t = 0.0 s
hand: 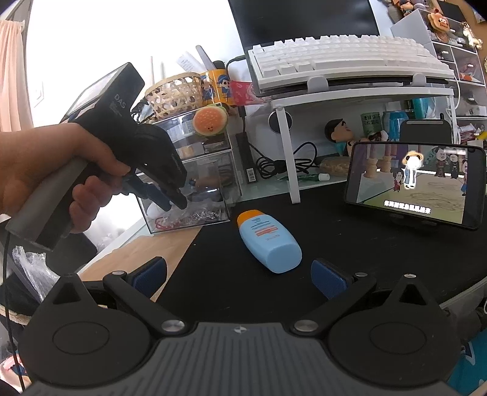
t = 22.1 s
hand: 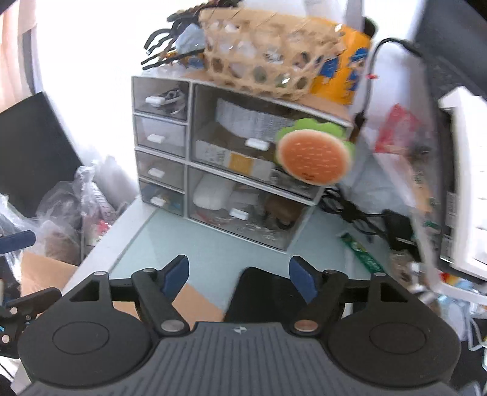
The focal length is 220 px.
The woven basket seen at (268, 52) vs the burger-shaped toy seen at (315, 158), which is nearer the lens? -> woven basket
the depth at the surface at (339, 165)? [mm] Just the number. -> 162
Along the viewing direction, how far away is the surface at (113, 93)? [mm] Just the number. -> 392
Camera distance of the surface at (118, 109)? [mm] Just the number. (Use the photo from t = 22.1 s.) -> 416
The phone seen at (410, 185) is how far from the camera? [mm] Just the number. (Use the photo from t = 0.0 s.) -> 179
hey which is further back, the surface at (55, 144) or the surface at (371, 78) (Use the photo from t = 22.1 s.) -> surface at (55, 144)
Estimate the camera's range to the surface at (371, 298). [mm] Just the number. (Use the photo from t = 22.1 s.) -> 66
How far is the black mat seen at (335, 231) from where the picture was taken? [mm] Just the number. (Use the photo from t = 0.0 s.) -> 224
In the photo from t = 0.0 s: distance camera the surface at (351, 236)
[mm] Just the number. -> 205
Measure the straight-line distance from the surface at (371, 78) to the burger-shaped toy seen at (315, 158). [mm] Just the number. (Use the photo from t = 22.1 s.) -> 139
